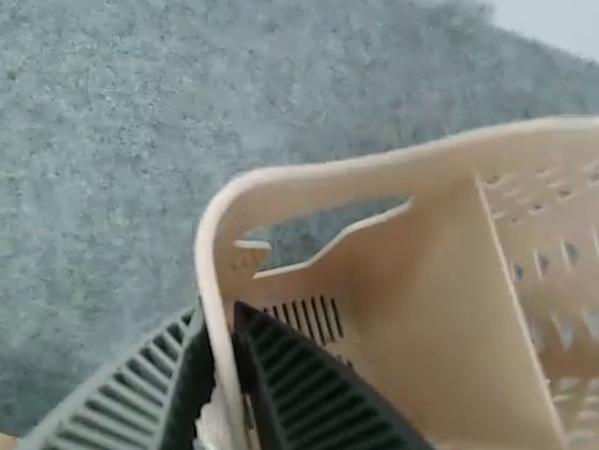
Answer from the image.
Operator: Camera-to-point (492, 30) range? Tell me briefly.
Robot: 13.2 in, roughly.
Operator: depth from camera for point (47, 215)
Tell me briefly.
Robot: Close to 9.8 in.
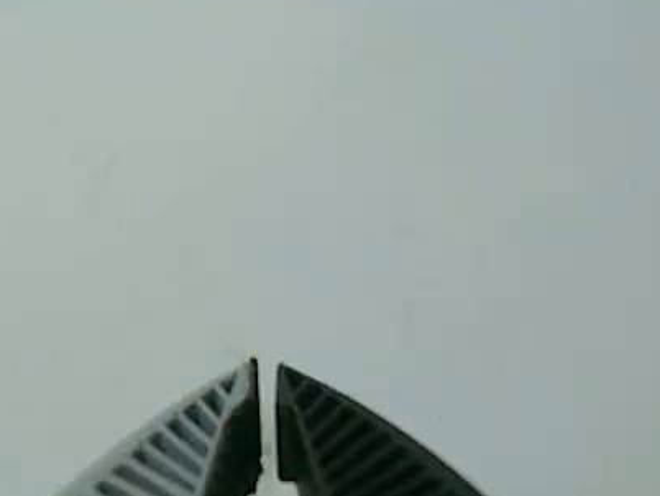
Operator: Camera-to-point (649, 146) range? Tell me briefly.
Robot: 15.4 in, roughly.
Operator: depth from camera for point (641, 53)
Tell me briefly.
Robot: Close to 15.1 in.
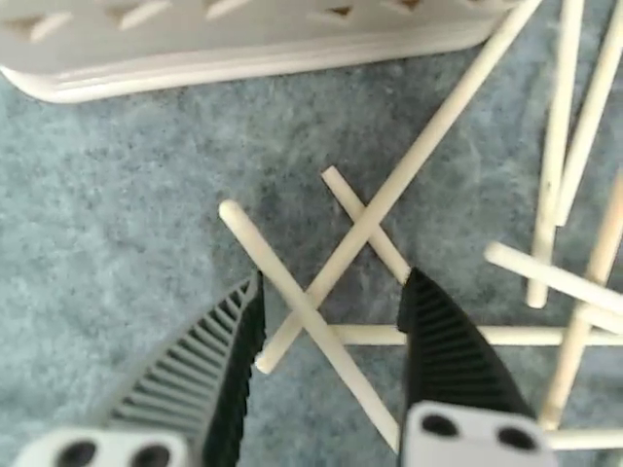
Operator: Camera-to-point (363, 364) range? Tell me briefly.
Robot: 5.4 in, roughly.
Operator: depth from camera for point (158, 223)
Tell me briefly.
Robot: Close to 5.0 in.
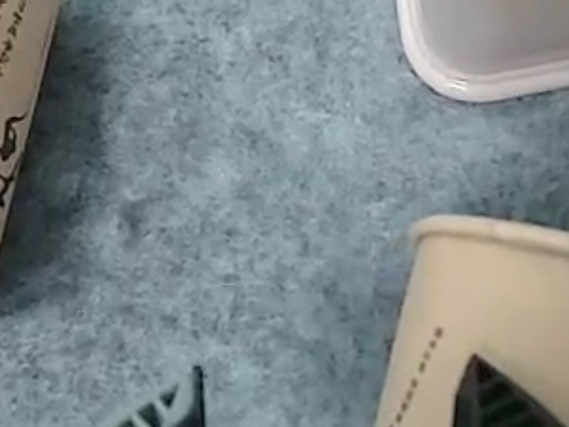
Operator: Camera-to-point (509, 307) range? Tell me briefly.
Robot: 4.6 in, roughly.
Operator: depth from camera for point (191, 182)
Tell me briefly.
Robot: Close to 7.4 in.
